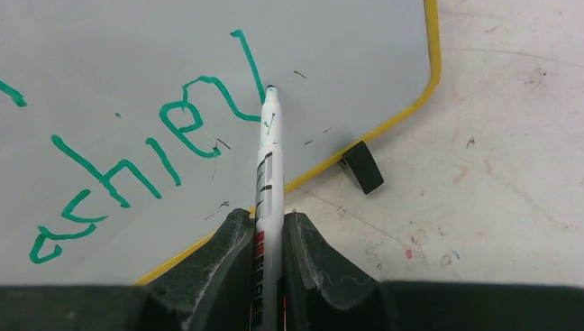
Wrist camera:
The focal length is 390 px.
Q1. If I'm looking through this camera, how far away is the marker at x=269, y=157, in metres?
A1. 0.139 m.

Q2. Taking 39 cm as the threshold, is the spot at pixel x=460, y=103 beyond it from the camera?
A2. Nope.

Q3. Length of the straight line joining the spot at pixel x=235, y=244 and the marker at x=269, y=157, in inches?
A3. 1.7 in.

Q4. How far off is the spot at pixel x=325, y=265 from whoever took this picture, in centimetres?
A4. 8.8 cm.

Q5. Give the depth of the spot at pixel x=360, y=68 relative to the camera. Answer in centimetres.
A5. 15.7 cm.

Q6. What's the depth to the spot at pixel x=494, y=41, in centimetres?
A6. 24.4 cm.

